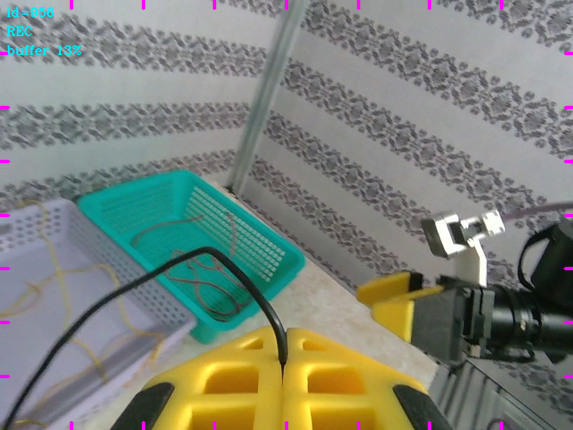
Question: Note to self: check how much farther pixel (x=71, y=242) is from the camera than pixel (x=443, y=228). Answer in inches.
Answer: Estimated 12.1 inches.

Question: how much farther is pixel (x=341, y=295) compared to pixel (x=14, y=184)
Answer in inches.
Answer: 8.8 inches farther.

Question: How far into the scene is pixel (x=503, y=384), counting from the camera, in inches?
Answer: Somewhere near 28.6 inches.

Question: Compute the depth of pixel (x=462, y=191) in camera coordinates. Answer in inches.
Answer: I'd say 26.9 inches.

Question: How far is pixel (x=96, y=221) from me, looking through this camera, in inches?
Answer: Depth: 22.3 inches.

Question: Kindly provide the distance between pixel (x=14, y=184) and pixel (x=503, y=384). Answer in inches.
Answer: Best guess: 39.4 inches.

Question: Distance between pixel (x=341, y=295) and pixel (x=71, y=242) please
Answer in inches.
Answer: About 21.9 inches apart.

